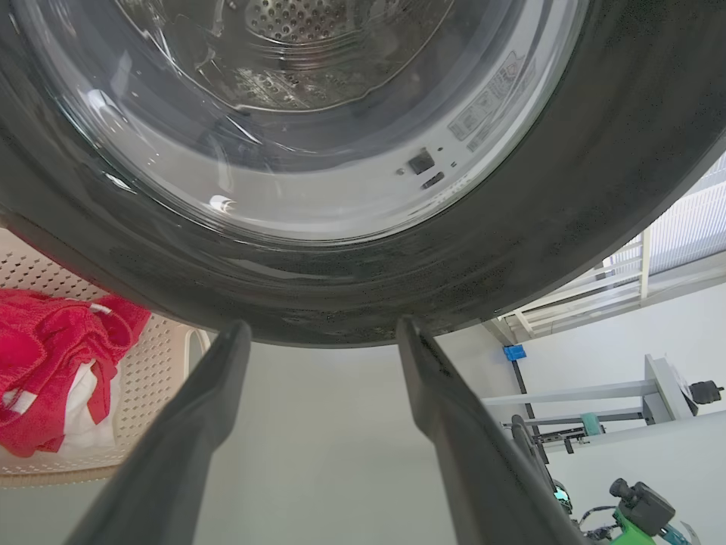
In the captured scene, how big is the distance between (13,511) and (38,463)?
5.3cm

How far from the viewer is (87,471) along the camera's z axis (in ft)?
1.033

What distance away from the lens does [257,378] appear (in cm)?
63.1

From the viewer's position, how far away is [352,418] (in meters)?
0.822

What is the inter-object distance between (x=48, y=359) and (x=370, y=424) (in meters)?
0.697

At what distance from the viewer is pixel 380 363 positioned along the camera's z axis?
3.322 feet

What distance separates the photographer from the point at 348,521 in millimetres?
687

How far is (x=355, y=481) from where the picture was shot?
74.8 cm

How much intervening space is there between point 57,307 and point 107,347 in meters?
0.055

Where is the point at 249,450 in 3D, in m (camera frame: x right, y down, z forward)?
(-0.177, 0.278, 0.565)

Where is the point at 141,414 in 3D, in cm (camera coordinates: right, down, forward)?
(-25.4, 16.3, 40.2)

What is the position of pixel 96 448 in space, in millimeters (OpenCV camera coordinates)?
(-281, 187, 365)

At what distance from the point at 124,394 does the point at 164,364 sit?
5.8 cm

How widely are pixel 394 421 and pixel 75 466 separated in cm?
75.3

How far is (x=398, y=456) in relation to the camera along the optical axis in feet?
3.014

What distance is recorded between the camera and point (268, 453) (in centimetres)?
59.4

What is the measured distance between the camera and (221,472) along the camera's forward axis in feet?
1.675
